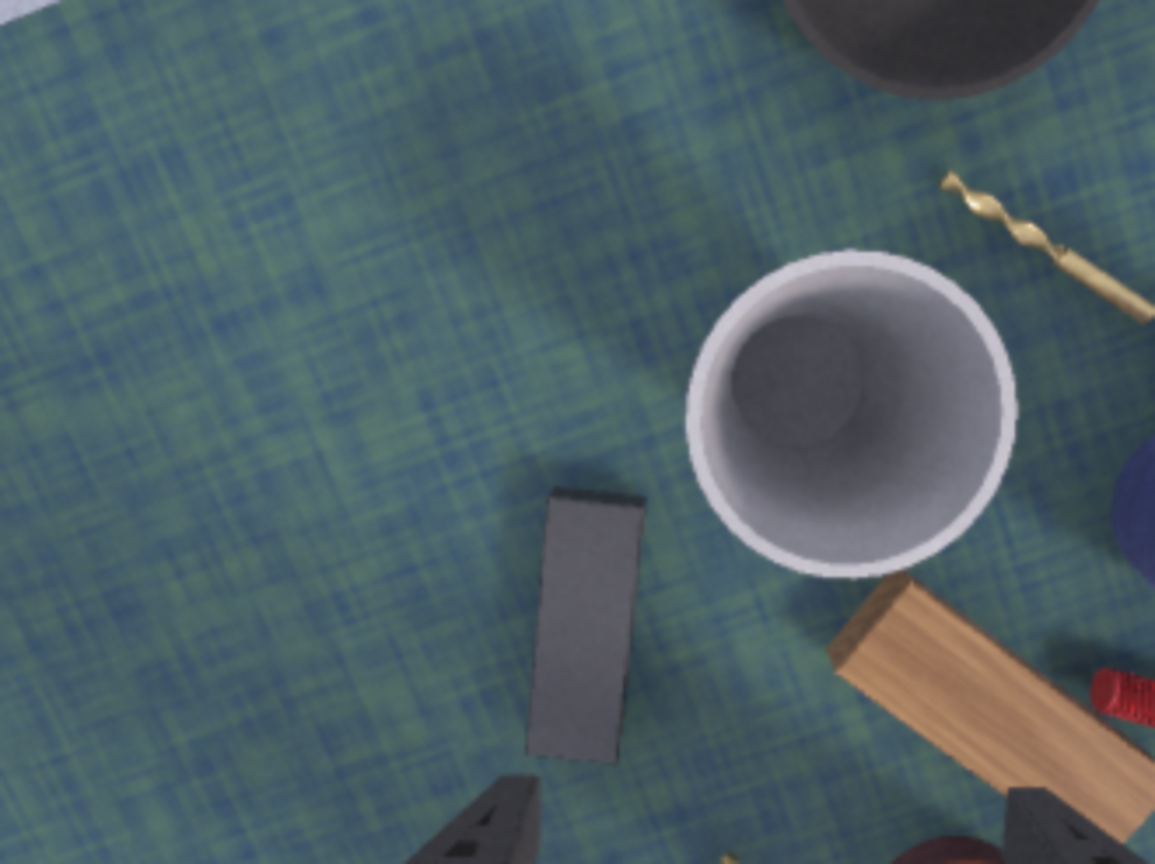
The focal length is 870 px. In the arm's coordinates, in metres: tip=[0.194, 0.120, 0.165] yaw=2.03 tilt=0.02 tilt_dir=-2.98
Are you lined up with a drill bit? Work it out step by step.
Drill bit: pixel (1055, 253)
Going straight down, the gripper lands at: (725, 502)
Gap right in the image ≈ 0.103 m
Gap up in the image ≈ 0.084 m
Image right, in the arm's axes = (cos(yaw), sin(yaw)) = (cos(2.03), sin(2.03)) = (-0.443, 0.896)
Image up, in the arm's axes = (-sin(yaw), cos(yaw)) = (-0.896, -0.443)
Move = gap right × image right + gap up × image up = 0.103 × (-0.443, 0.896) + 0.084 × (-0.896, -0.443) = (-0.121, 0.055) m
Target = tip + move = (0.194, 0.120) + (-0.121, 0.055) = (0.073, 0.175) m
Distance to move = √((-0.121)² + 0.055²) = 0.133 m
Lined up (within 0.02 m)? 0.133 ≥ 0.02, so no
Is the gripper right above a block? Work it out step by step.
Block: pixel (586, 624)
Going straight down, the gripper lands at: (725, 502)
Gap right in the image ≈ -0.045 m
Gap up in the image ≈ -0.038 m
Image right, in the arm's axes = (cos(yaw), sin(yaw)) = (cos(2.03), sin(2.03)) = (-0.443, 0.896)
Image up, in the arm's axes = (-sin(yaw), cos(yaw)) = (-0.896, -0.443)
Move = gap right × image right + gap up × image up = -0.045 × (-0.443, 0.896) + (-0.038) × (-0.896, -0.443) = (0.054, -0.023) m
Target = tip + move = (0.194, 0.120) + (0.054, -0.023) = (0.248, 0.097) m
Distance to move = √(0.054² + (-0.023)²) = 0.059 m
Lined up (within 0.02 m)? 0.059 ≥ 0.02, so no
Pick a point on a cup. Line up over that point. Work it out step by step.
Cup: pixel (852, 414)
Going straight down, the gripper lands at: (725, 502)
Gap right in the image ≈ 0.041 m
Gap up in the image ≈ 0.031 m
Image right, in the arm's axes = (cos(yaw), sin(yaw)) = (cos(2.03), sin(2.03)) = (-0.443, 0.896)
Image up, in the arm's axes = (-sin(yaw), cos(yaw)) = (-0.896, -0.443)
Move = gap right × image right + gap up × image up = 0.041 × (-0.443, 0.896) + 0.031 × (-0.896, -0.443) = (-0.046, 0.023) m
Target = tip + move = (0.194, 0.120) + (-0.046, 0.023) = (0.148, 0.143) m
Distance to move = √((-0.046)² + 0.023²) = 0.051 m
Lined up before the move (within 0.02 m)? 0.051 ≥ 0.02, so no
